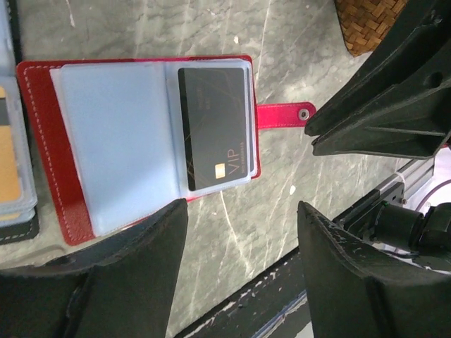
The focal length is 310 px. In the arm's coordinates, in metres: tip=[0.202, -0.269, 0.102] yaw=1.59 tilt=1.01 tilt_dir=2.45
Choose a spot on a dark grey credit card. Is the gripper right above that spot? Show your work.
Dark grey credit card: at (212, 86)
Spot straight below the gripper: (162, 181)
Gap right in the image ~ 0.040 m
Gap up in the image ~ 0.063 m
Image right, in the arm's axes = (cos(yaw), sin(yaw)) = (cos(1.59), sin(1.59)) = (-0.019, 1.000)
Image up, in the arm's axes = (-sin(yaw), cos(yaw)) = (-1.000, -0.019)
Move = gap right * image right + gap up * image up = 0.040 * (-0.019, 1.000) + 0.063 * (-1.000, -0.019) = (-0.064, 0.039) m
Target = tip + move = (0.202, -0.269) + (-0.064, 0.039) = (0.138, -0.230) m
Length of the move = sqrt((-0.064)**2 + 0.039**2) = 0.075 m
Lined up (within 0.02 m)? 0.075 >= 0.02, so no
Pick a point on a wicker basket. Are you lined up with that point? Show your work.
Wicker basket: at (368, 17)
Spot straight below the gripper: (162, 181)
Gap right in the image ~ 0.216 m
Gap up in the image ~ 0.141 m
Image right, in the arm's axes = (cos(yaw), sin(yaw)) = (cos(1.59), sin(1.59)) = (-0.019, 1.000)
Image up, in the arm's axes = (-sin(yaw), cos(yaw)) = (-1.000, -0.019)
Move = gap right * image right + gap up * image up = 0.216 * (-0.019, 1.000) + 0.141 * (-1.000, -0.019) = (-0.145, 0.213) m
Target = tip + move = (0.202, -0.269) + (-0.145, 0.213) = (0.057, -0.056) m
Length of the move = sqrt((-0.145)**2 + 0.213**2) = 0.258 m
Lined up (within 0.02 m)? 0.258 >= 0.02, so no
